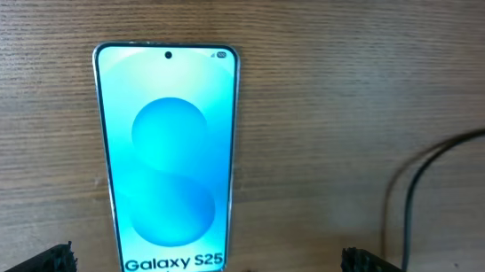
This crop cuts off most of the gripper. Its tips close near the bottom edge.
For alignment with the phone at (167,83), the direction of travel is left.
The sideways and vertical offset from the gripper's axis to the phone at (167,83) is 23 mm left and 43 mm up.
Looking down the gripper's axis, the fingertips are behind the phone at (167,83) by 77 mm.
